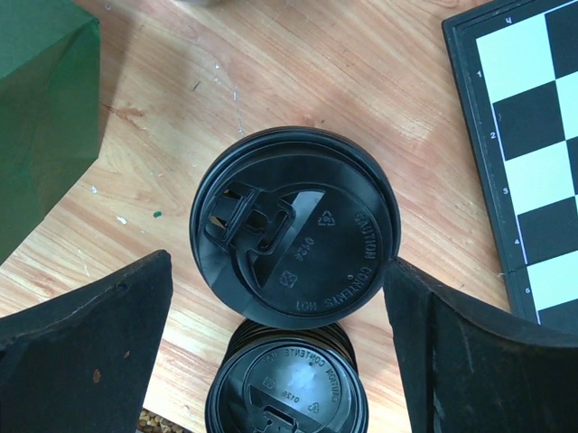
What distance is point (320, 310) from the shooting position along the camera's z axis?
16.6 centimetres

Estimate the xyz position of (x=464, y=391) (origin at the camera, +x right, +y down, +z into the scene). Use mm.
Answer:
(36, 36, 78)

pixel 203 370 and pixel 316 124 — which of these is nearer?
pixel 316 124

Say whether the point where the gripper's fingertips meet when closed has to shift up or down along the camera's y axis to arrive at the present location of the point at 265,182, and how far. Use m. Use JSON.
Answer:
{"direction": "up", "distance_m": 0.030}

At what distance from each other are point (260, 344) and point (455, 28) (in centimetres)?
20.3

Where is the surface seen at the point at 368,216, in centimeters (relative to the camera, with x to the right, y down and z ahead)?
(3.1, 0.0, 15.1)

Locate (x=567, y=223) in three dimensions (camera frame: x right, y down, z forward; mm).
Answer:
(173, 4, 237)

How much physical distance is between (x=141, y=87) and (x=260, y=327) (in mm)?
164

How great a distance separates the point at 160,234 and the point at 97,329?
0.177 metres

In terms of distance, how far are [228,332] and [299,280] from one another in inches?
5.94

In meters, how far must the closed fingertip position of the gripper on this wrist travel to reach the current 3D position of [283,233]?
0.012

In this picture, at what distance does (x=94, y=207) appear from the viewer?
261mm

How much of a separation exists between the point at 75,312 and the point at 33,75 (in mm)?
118

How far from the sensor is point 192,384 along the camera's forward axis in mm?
307

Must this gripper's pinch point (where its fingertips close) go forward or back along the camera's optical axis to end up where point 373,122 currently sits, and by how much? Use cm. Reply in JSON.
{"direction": "forward", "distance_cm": 9.0}

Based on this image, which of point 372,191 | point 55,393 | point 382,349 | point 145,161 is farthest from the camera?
point 382,349

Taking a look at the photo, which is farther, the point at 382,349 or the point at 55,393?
the point at 382,349

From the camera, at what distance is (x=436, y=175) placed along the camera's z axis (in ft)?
0.819

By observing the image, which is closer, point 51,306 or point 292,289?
point 51,306

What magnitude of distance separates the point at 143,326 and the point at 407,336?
8.2 centimetres

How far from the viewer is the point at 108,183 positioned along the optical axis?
0.836 ft

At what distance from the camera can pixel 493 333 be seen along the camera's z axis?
0.237 ft

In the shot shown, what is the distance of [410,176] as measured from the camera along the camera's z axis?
0.820ft

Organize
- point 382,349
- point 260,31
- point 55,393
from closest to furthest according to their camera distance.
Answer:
1. point 55,393
2. point 260,31
3. point 382,349

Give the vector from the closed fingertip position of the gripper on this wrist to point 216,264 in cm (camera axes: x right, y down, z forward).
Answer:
(-2.5, 0.3, 1.1)

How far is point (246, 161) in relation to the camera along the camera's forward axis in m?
0.149

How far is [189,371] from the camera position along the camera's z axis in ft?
0.992
